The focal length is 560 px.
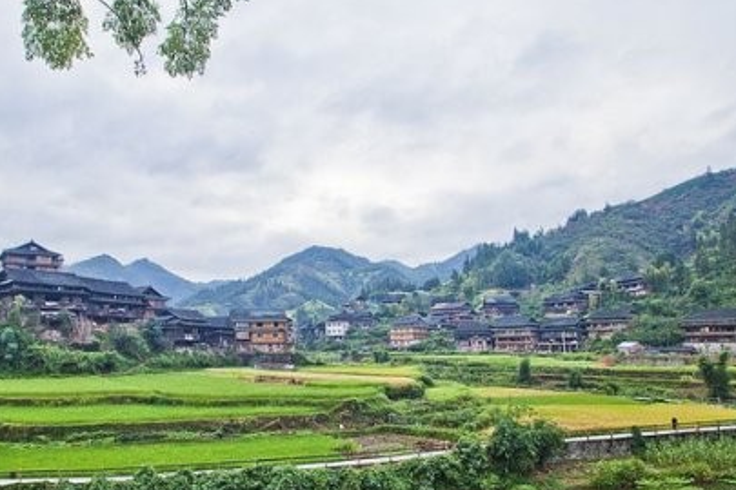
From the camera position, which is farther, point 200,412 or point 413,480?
point 200,412

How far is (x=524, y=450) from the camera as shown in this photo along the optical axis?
2160 centimetres

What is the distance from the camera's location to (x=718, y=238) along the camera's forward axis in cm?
8465

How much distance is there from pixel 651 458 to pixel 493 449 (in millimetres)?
6982

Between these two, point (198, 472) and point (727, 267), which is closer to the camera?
point (198, 472)

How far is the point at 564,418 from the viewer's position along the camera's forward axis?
94.3 feet

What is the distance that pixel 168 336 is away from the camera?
163 ft

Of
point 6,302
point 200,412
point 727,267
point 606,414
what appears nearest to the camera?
point 200,412

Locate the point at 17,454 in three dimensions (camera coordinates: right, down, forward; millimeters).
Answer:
(-12611, 7556, 18181)

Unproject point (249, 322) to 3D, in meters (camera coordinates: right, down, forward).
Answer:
(-13.09, 8.49, 59.22)

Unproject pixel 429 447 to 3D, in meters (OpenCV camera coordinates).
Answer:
(2.49, 8.68, 23.96)

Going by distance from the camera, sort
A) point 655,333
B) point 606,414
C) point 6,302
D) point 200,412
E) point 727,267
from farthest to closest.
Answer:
point 727,267 > point 655,333 > point 6,302 > point 606,414 > point 200,412

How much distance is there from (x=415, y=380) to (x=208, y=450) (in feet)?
71.6

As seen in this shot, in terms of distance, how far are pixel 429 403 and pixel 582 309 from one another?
185 ft

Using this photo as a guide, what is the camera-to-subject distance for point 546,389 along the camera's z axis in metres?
42.5

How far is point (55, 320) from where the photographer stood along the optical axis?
41654 millimetres

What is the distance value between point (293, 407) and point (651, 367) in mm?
33390

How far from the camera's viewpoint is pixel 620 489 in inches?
831

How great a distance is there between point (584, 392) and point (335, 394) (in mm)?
18403

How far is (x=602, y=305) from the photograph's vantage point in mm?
78803

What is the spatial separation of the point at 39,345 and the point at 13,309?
21.0 ft

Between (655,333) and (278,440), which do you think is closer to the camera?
(278,440)

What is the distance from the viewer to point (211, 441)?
73.0 ft
